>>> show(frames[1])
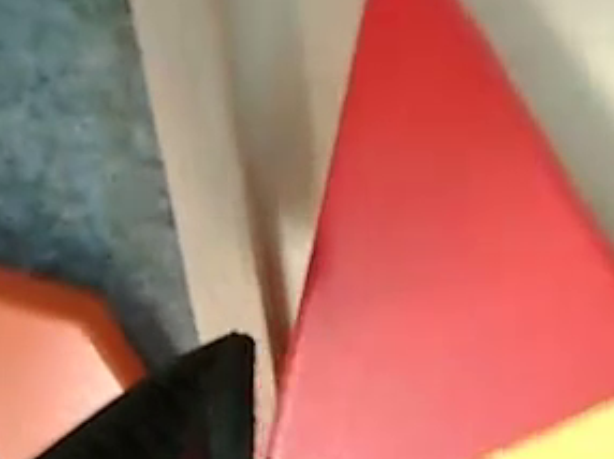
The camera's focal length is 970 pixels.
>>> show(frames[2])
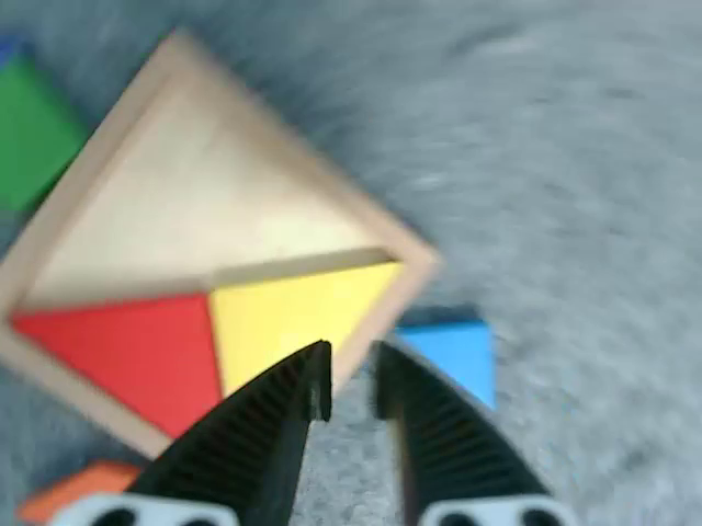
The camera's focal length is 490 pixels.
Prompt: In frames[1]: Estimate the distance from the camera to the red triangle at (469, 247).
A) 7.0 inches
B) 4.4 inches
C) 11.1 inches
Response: B) 4.4 inches

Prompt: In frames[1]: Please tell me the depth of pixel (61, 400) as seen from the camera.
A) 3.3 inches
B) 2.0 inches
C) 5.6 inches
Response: C) 5.6 inches

